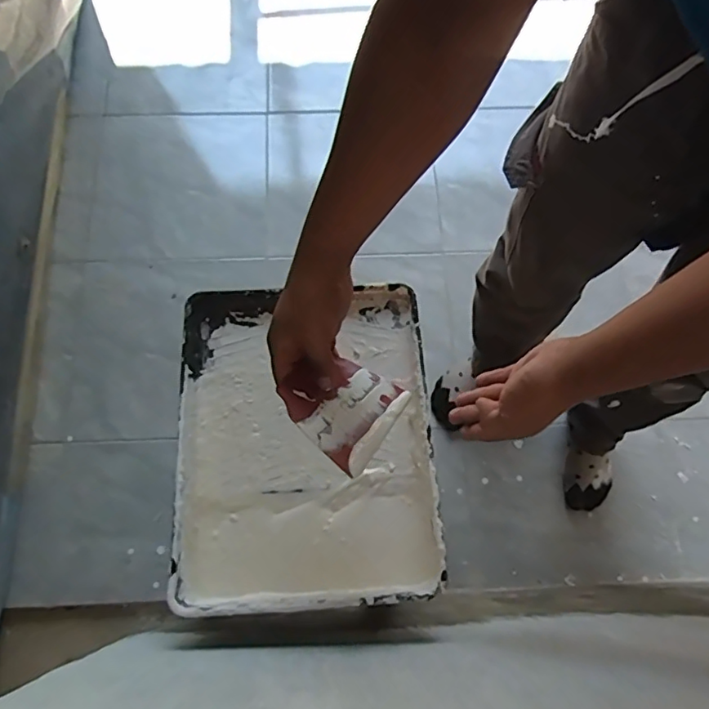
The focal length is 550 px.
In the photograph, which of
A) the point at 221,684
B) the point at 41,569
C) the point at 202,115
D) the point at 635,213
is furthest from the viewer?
the point at 202,115

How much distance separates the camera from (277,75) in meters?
1.359

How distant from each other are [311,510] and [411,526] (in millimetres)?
114

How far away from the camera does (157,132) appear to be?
4.298ft

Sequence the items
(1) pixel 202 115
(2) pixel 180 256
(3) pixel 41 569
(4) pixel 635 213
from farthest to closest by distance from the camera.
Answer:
(1) pixel 202 115, (2) pixel 180 256, (3) pixel 41 569, (4) pixel 635 213

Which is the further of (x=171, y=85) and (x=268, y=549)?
(x=171, y=85)

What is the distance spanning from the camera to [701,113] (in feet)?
1.343

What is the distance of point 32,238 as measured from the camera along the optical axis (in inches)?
42.65

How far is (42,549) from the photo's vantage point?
102.6 centimetres

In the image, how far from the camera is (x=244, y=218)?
1254 millimetres

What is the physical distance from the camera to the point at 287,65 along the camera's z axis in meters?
1.369

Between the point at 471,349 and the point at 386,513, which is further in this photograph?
the point at 471,349

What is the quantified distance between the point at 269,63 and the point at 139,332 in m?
0.747

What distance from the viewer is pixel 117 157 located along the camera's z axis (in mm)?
1283

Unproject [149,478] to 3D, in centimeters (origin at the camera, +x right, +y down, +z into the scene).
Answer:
(-39.2, 23.7, 105.5)

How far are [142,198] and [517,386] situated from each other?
1075mm

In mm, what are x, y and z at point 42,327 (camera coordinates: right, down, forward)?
(-622, -54, 1097)

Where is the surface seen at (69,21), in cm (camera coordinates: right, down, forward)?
(-64.8, -75.6, 125.2)

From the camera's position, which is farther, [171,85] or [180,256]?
[171,85]

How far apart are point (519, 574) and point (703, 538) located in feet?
1.192

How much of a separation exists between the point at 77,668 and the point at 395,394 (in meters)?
0.367

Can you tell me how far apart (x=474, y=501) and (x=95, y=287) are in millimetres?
883

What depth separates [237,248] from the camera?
122.2cm
